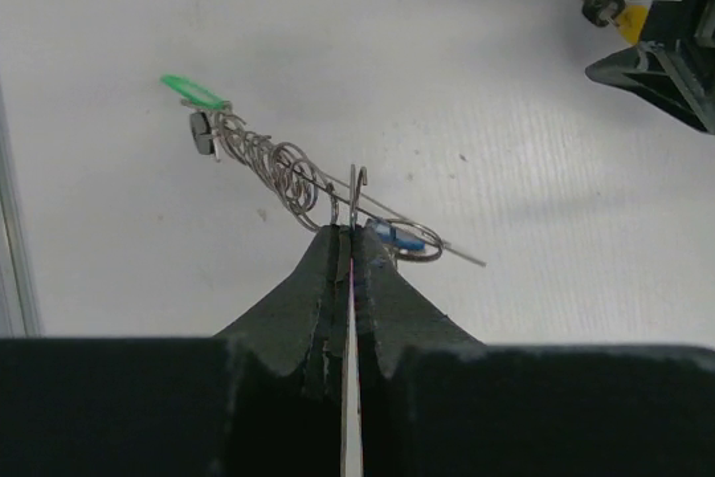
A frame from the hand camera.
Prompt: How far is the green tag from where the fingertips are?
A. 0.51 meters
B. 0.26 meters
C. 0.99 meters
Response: B. 0.26 meters

